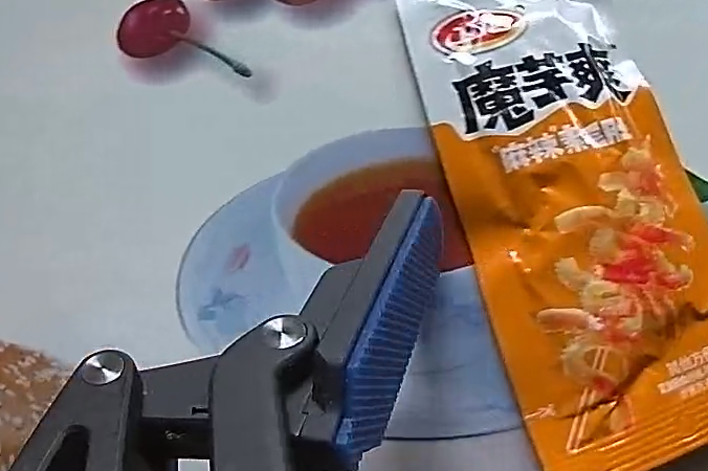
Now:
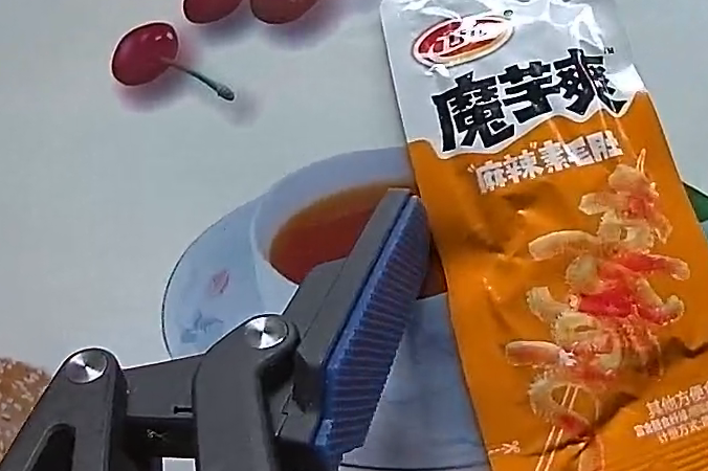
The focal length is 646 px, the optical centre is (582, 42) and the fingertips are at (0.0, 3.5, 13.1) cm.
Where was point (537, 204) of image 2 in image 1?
[559, 182]
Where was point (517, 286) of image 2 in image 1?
[545, 257]
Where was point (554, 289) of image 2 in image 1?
[580, 259]
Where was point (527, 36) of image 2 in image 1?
[540, 29]
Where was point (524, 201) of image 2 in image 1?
[546, 179]
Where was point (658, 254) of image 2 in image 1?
[668, 228]
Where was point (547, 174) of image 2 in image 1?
[567, 155]
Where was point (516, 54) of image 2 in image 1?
[531, 46]
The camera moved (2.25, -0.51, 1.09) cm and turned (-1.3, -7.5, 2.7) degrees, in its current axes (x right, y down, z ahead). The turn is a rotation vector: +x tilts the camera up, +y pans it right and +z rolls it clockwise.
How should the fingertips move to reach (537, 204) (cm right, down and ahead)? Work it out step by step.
Same point in image 1: (559, 182)
Lens distortion: small
Corrected for the turn = (559, 182) rotated by (1.3, 7.5, -2.7) degrees = (650, 166)
Disparity in x = 650 − 537 = 113 px
Pixels from centre = 650 − 582 = 68 px
Depth = (focal length × move right − pixels from centre × move ahead) / disparity = (646 × 2.25 − 68 × 1.09) / 113 = (1453.5 − 74.12) / 113 = 1379.38 / 113 = 12.2 cm
Right of the camera = (x − centre x) × depth / focal length = (537 − 582) × 12.2 / 646 = -0.8 cm
Down from the camera = (y − centre y) × depth / focal length = (204 − 42) × 12.2 / 646 = 3.1 cm
Offset = (right, down, depth) − fingertips = (-0.8, 3.1, 12.2) − (0.0, 3.5, 13.1) = (-0.8, -0.4, -0.9) cm
Is that point where the fingertips would close? yes
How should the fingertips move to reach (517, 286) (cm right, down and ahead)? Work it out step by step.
Same point in image 1: (545, 257)
Lens distortion: small
Corrected for the turn = (545, 257) rotated by (1.3, 7.5, -2.7) degrees = (639, 241)
Disparity in x = 639 − 517 = 122 px
Pixels from centre = 639 − 582 = 57 px
Depth = (focal length × move right − pixels from centre × move ahead) / disparity = (646 × 2.25 − 57 × 1.09) / 122 = (1453.5 − 62.13) / 122 = 1391.37 / 122 = 11.4 cm
Right of the camera ≈ -1.2 cm
Down from the camera ≈ 4.5 cm
Offset = (right, down, depth) − fingertips = (-1.2, 4.5, 11.4) − (0.0, 3.5, 13.1) = (-1.2, 1.0, -1.7) cm
Is that point where the fingertips would close? yes
